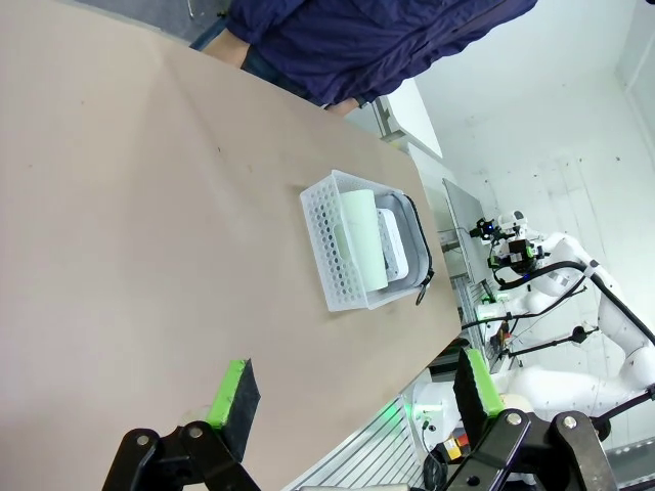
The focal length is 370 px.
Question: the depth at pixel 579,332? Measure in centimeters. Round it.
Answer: The camera is 205 cm from pixel 579,332.

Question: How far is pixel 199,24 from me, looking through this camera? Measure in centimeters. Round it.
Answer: Somewhere near 177 cm.

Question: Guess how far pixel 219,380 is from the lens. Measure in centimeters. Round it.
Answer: 36 cm.

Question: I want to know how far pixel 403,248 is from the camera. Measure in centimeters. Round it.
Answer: The camera is 68 cm from pixel 403,248.

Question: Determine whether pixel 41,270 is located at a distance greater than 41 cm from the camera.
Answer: no

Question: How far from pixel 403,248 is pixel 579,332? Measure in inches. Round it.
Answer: Around 84 in.

